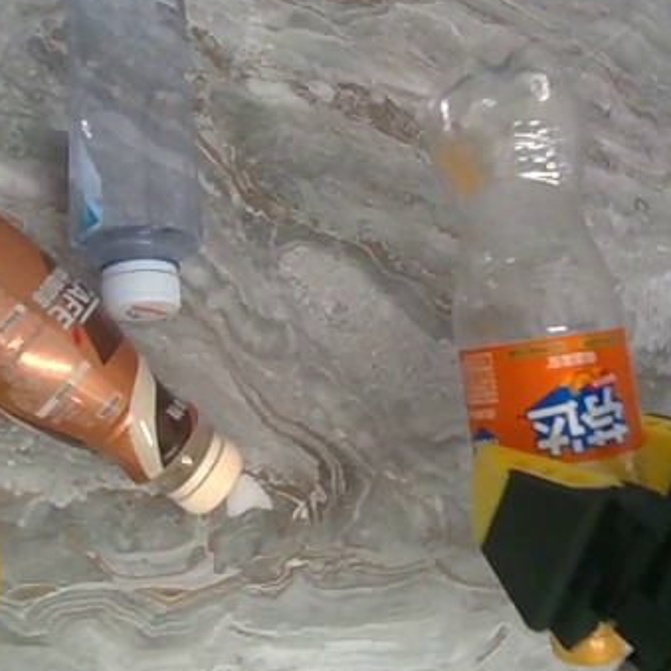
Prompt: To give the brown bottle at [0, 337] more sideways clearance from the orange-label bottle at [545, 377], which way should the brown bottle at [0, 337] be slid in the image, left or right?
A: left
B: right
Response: A

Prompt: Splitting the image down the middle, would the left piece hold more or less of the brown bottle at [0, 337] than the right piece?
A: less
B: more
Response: B

